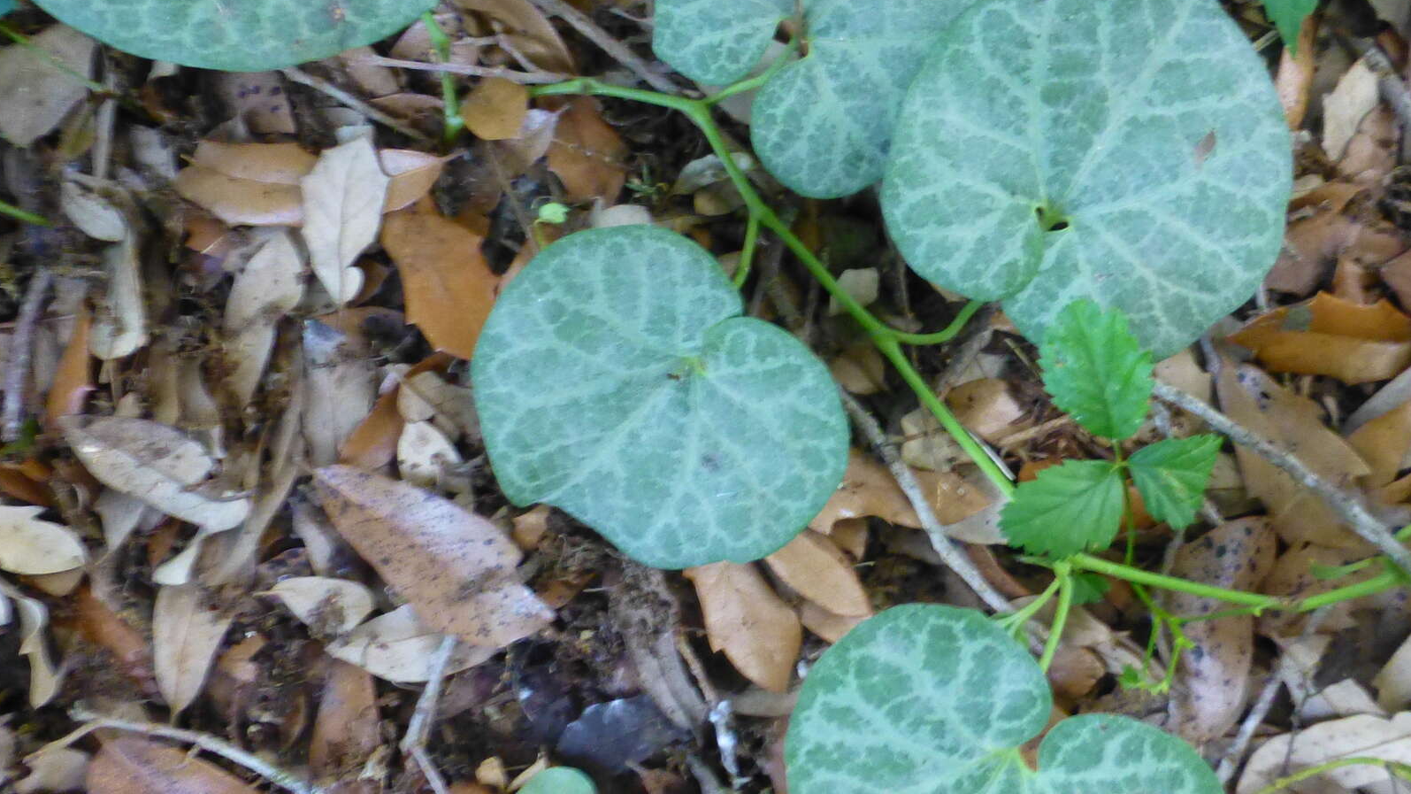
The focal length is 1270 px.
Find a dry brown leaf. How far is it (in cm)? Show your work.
Pixel: (434, 556)
Edge pixels: (317, 470), (534, 632)
Apparent span = √((534 - 317)² + (632 - 470)²) = 271 px
Real span ≈ 5.9 cm
Depth = focal length · real span / apparent span = 1270 · 5.9 / 271 = 27.6 cm
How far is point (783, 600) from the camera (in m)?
0.285
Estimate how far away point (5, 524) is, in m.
0.267
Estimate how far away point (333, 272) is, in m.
0.282
